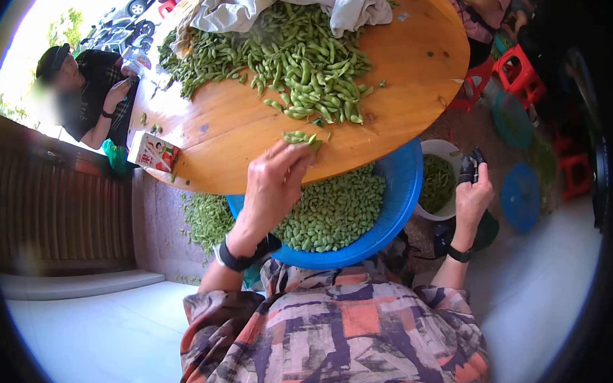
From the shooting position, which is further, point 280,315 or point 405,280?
point 405,280

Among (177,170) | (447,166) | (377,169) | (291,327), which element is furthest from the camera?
(447,166)

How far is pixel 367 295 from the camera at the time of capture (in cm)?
27.7

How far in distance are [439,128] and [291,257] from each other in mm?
1159

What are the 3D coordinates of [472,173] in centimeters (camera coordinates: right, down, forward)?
(29.5, -2.6, 27.4)

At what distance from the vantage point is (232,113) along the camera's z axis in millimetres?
372

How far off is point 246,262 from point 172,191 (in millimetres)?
1300

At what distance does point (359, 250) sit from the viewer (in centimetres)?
36.8

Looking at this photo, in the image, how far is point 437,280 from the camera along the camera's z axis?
0.332 metres

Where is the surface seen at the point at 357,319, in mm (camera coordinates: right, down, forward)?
(75, 183, 246)

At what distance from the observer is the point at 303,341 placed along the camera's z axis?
0.708ft

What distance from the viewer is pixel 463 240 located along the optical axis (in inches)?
10.86

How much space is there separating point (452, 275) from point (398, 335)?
18.0cm

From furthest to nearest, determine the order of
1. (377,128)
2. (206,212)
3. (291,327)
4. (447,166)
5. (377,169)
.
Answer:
(206,212) > (447,166) > (377,169) > (377,128) > (291,327)

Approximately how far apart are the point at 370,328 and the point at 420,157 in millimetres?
302

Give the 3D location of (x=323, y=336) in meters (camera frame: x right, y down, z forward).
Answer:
(0.026, 0.195, 0.223)

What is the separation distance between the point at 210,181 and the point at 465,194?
465mm

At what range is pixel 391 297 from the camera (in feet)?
0.865

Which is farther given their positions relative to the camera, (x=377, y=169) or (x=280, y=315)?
(x=377, y=169)

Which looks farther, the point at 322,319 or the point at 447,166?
the point at 447,166

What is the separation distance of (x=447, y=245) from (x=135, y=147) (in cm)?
62.5

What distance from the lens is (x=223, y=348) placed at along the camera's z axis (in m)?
0.206

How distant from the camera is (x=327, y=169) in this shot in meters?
0.332
